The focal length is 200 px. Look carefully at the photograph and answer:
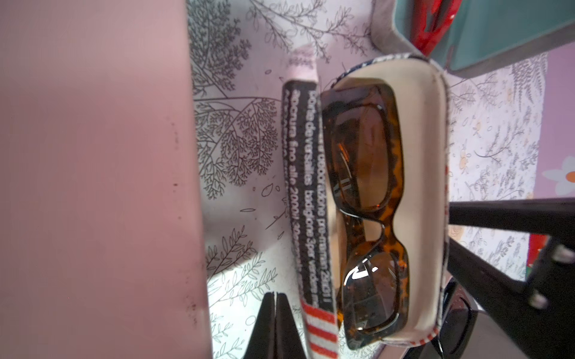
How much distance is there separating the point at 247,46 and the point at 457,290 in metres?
0.279

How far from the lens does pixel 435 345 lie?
0.197 m

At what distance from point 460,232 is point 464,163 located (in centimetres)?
7.5

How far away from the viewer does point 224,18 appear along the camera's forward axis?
9.4 cm

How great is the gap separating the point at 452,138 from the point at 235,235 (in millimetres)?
224

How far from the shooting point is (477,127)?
217 mm

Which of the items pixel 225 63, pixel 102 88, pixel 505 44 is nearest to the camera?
pixel 102 88

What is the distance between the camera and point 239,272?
0.114 m

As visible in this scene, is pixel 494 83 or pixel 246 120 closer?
pixel 246 120

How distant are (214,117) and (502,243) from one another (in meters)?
0.424

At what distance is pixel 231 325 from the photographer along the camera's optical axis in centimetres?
11.6

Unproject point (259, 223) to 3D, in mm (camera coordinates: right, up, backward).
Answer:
(-12, -20, -116)

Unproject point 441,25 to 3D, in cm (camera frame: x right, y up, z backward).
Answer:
(9.9, 9.2, -12.4)

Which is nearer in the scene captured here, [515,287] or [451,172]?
[515,287]

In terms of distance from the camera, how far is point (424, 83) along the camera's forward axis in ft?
0.240

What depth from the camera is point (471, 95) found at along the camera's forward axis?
20.3 cm

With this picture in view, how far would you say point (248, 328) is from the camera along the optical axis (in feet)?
0.401

